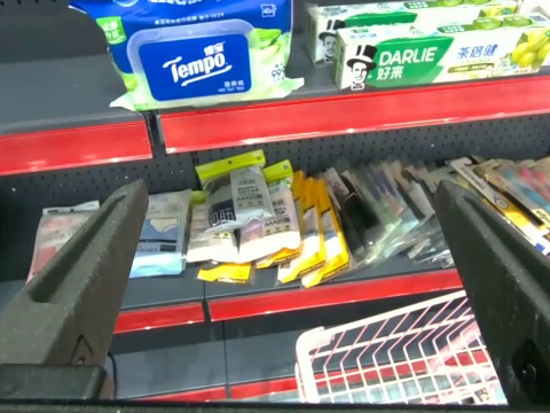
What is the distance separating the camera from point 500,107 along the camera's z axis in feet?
1.424

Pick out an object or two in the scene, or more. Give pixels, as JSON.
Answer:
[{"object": "white wire cart", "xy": [398, 356]}]

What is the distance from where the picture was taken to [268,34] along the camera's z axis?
0.338 meters

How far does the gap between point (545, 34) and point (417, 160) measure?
49.1cm

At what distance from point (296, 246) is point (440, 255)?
26.5 centimetres

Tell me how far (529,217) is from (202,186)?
665 millimetres

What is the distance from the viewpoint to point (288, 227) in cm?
71.1

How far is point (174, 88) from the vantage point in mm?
357

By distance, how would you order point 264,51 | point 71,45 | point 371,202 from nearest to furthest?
1. point 264,51
2. point 71,45
3. point 371,202

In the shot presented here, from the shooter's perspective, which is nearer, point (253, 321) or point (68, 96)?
point (68, 96)

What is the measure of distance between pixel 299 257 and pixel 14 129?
0.481m

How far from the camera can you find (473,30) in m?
0.386

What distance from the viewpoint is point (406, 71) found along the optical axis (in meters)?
0.396

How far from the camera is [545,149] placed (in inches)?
36.00

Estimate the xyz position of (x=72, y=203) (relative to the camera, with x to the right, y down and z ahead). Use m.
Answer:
(-0.457, -0.006, 0.836)

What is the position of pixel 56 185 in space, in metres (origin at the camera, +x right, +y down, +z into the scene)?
(-0.475, -0.046, 0.803)

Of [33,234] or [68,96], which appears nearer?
[68,96]

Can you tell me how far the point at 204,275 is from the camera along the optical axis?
724 millimetres
